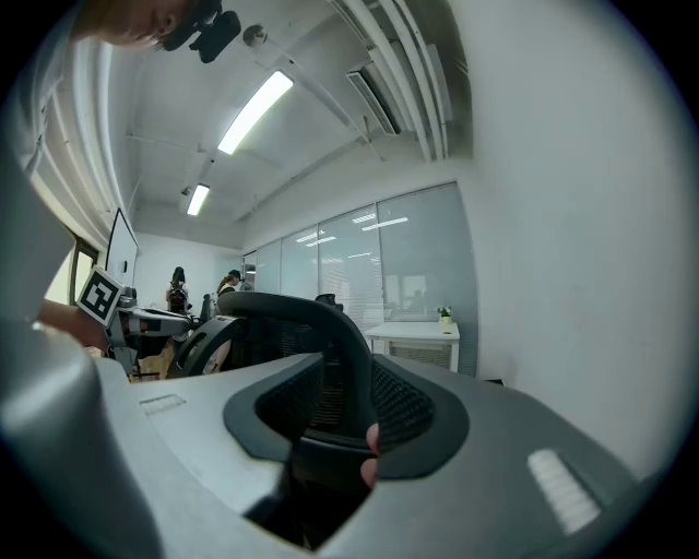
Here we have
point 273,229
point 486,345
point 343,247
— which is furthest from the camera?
point 273,229

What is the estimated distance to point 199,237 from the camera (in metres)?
3.40

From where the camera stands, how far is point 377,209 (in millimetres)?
2109

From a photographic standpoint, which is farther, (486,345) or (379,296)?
(379,296)

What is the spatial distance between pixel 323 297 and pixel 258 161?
100.96 inches

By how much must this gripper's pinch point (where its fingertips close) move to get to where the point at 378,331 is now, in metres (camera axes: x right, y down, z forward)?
(0.294, 0.464, 1.371)

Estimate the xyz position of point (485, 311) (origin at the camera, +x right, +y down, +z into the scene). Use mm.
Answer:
(1371, 358, 1348)

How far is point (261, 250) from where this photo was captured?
3.70m

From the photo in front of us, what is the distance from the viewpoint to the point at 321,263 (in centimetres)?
259.1

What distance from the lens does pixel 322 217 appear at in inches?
103.96

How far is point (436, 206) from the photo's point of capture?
66.66 inches

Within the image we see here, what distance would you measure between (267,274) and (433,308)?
10.792 ft

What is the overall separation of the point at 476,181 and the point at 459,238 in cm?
70.6

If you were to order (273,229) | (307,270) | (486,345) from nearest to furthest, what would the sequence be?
(486,345), (307,270), (273,229)

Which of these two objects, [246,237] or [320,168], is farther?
[246,237]

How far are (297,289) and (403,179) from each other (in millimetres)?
2403

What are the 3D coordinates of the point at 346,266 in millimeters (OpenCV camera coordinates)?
(-10, -124, 2322)

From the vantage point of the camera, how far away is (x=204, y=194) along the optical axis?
81.46 inches

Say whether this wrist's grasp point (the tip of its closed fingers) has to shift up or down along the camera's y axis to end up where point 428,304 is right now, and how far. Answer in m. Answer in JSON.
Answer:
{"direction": "down", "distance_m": 0.257}

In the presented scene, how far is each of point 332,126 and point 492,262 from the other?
2608 mm

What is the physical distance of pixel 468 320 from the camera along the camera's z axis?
4.763 ft

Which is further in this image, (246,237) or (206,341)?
(246,237)

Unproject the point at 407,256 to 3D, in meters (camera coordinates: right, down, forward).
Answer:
(0.704, -0.230, 1.856)

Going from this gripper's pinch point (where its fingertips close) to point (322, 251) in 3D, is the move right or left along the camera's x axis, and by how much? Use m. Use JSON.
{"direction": "left", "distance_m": 0.386}

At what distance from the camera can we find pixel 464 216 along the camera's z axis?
1515 mm

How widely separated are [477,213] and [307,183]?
2878 mm

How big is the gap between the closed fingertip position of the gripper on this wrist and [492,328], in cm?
192.2
